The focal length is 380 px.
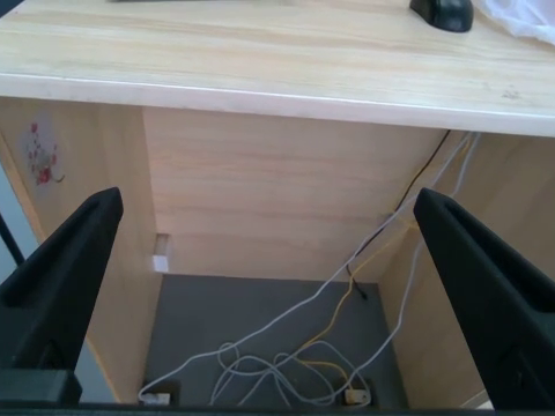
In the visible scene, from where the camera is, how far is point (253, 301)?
1238 mm

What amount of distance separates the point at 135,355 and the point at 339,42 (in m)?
0.86

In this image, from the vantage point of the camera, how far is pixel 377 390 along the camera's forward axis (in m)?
1.14

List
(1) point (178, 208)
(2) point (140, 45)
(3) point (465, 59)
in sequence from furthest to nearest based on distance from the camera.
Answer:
(1) point (178, 208) → (3) point (465, 59) → (2) point (140, 45)

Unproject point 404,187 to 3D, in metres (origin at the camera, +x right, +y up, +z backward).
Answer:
(0.335, 0.053, -1.054)

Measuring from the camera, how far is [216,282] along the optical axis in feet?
4.13

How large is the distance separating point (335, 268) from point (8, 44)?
113.9 centimetres

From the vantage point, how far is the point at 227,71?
12.25 inches

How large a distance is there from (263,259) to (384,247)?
0.39 metres

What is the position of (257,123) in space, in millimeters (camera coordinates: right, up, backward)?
(-50, 195, -879)

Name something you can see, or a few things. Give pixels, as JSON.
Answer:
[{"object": "cables", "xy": [326, 365]}]

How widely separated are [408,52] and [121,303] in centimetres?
68.0

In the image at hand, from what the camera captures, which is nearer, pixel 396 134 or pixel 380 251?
pixel 396 134

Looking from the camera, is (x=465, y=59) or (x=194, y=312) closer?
(x=465, y=59)

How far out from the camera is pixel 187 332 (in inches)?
44.93

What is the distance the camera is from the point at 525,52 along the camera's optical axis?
16.34 inches

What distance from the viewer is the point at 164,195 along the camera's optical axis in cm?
101.1

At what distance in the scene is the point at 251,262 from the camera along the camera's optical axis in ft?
4.09
